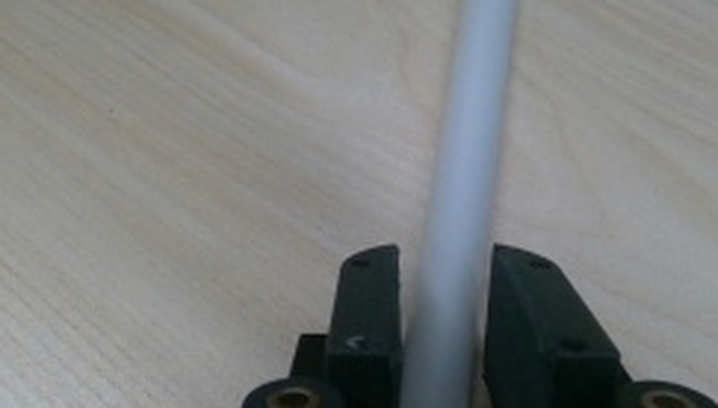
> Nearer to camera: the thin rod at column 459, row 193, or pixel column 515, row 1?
The thin rod at column 459, row 193
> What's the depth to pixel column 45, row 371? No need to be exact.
11 centimeters
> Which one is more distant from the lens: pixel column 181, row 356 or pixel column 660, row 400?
Pixel column 181, row 356
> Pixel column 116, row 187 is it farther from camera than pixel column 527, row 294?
Yes
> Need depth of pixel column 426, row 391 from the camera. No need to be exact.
9 centimeters
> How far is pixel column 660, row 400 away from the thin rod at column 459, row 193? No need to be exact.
6 centimeters
